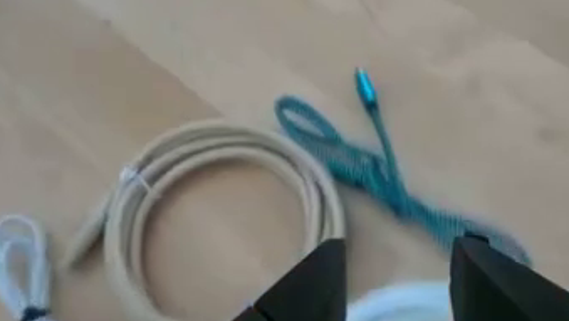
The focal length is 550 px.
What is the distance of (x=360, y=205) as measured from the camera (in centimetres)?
28.5

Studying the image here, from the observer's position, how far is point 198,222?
30.5 cm

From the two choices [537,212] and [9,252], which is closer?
[537,212]

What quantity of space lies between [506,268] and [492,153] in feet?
0.688

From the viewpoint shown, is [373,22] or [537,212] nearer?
[537,212]

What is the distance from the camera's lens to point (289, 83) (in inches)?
12.93

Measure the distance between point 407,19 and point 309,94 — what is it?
7.7cm

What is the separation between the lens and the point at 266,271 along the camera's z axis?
0.930ft

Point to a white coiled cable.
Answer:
[391,313]

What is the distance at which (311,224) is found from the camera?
0.282 m

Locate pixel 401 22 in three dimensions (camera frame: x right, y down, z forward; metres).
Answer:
(0.073, -0.084, 0.327)

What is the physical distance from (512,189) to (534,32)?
0.099 metres

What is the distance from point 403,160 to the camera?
0.290 meters

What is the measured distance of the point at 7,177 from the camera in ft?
1.149

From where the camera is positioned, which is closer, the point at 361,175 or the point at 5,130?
the point at 361,175

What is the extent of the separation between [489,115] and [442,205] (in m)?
0.059

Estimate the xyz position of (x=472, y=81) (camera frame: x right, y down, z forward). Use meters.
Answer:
(0.107, -0.045, 0.299)

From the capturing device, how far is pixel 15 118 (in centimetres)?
36.9
